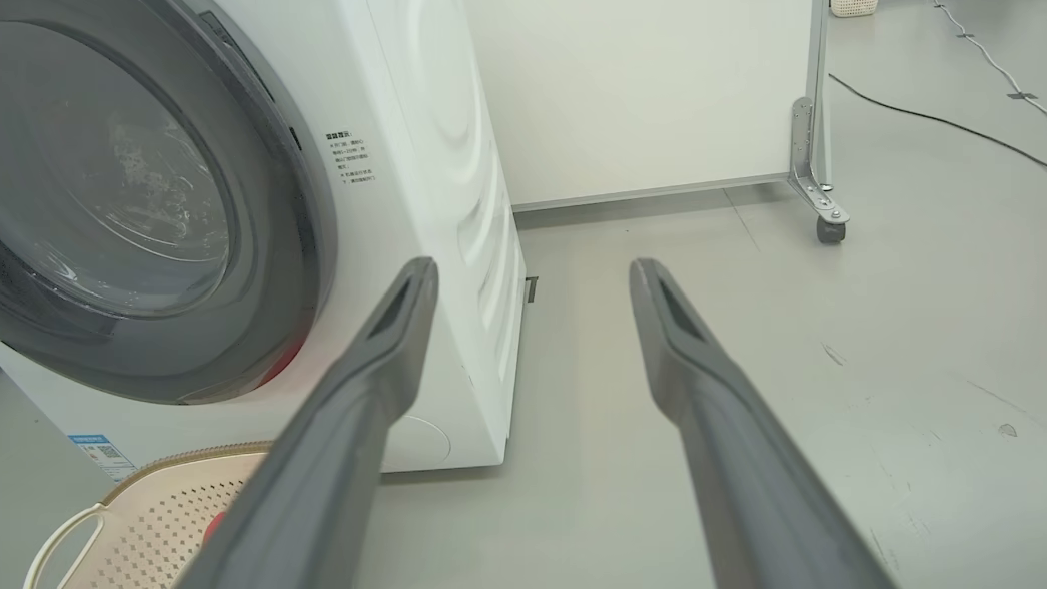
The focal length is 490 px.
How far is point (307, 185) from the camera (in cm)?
36.7
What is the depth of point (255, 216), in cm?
38.8
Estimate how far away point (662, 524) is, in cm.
47.2
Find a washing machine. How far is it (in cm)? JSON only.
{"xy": [182, 129], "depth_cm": 36.0}
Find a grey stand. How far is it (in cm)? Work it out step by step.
Position in the image: (832, 216)
Edges: (792, 118), (832, 243)
Span in pixels = sqrt((832 - 792)**2 + (243 - 118)**2) = 131 px
Physical span ~ 21.7 cm
Depth = focal length * physical span / span in pixels = 490 * 21.7 / 131 = 81.2 cm
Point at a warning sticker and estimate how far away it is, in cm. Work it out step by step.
Position in the image: (347, 146)
Edges: (342, 130), (358, 183)
Span in pixels = sqrt((358 - 342)**2 + (183 - 130)**2) = 55 px
Physical span ~ 4.1 cm
Depth = focal length * physical span / span in pixels = 490 * 4.1 / 55 = 36.5 cm
